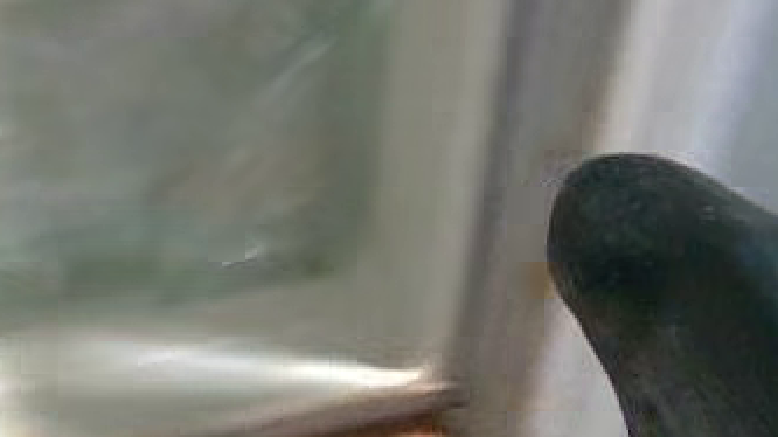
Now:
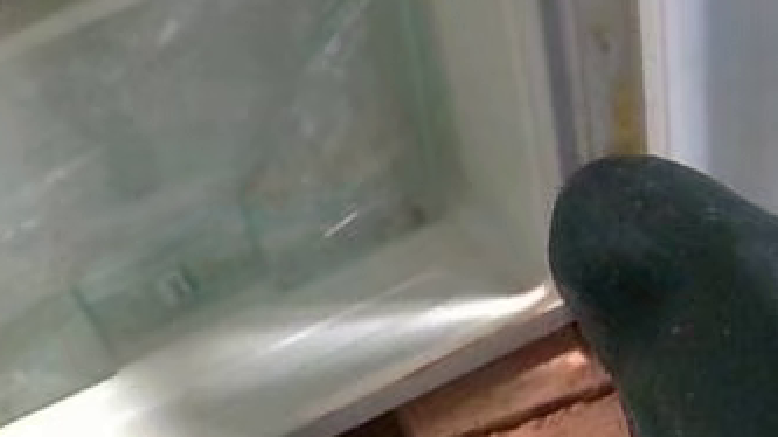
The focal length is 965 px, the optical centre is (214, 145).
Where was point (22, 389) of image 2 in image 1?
out of view
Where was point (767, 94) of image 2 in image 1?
hidden
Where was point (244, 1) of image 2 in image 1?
[208, 15]
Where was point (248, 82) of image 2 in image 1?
[190, 95]
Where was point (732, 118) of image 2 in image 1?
hidden
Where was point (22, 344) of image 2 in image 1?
out of view
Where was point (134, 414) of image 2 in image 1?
out of view
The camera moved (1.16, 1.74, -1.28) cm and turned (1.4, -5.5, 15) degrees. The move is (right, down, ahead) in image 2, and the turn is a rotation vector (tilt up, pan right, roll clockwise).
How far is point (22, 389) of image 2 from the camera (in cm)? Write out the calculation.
Same point in image 1: out of view, so can't triangulate
Depth ≈ 55.8 cm
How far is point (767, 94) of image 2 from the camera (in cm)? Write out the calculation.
Same point in image 1: hidden, so can't triangulate
Depth ≈ 29.4 cm
